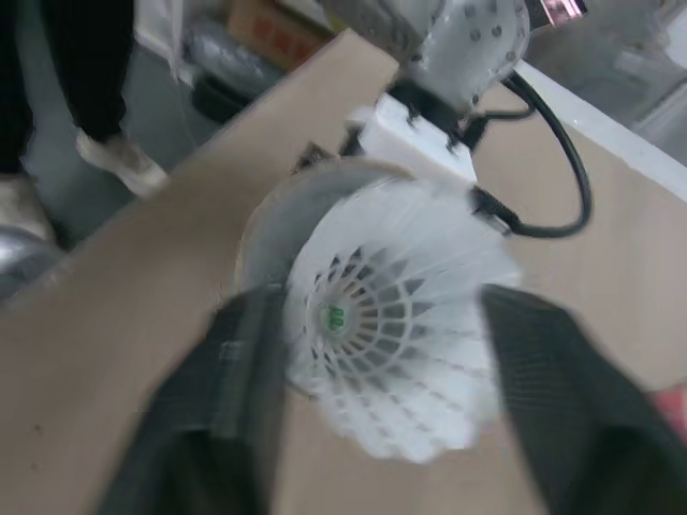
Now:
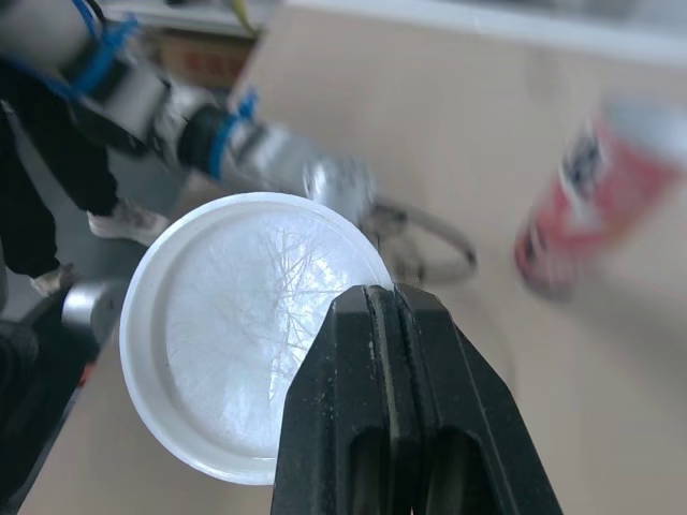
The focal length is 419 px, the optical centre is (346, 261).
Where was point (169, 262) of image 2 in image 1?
moved
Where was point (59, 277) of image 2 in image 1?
[15, 184]
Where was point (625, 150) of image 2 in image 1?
out of view
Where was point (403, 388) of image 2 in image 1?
on the gripper
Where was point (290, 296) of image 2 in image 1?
moved
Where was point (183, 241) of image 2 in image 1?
moved
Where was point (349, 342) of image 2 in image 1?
on the gripper
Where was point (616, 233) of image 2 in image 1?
out of view
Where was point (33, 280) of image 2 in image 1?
out of view
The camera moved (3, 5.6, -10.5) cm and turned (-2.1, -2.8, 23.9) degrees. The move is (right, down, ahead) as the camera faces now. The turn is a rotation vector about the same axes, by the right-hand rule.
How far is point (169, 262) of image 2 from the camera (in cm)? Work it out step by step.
In image 1: it moved, so can't triangulate
Depth ~ 10.9 cm
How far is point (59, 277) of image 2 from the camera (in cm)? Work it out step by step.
In image 1: (15, 184)
Lens distortion: small
Without the rotation = (15, 184) rotated by (2.1, 2.8, -23.9) degrees = (41, 304)
Parallax in y = 304 - 277 = 27 px
Pixels from centre = 304 - 261 = 43 px
Depth = (focal length * move down - pixels from centre * move ahead) / parallax = (419 * 5.6 - 43 * (-10.5)) / 27 = (2346.4 - (-451.5)) / 27 = 2797.9 / 27 = 103.6 cm
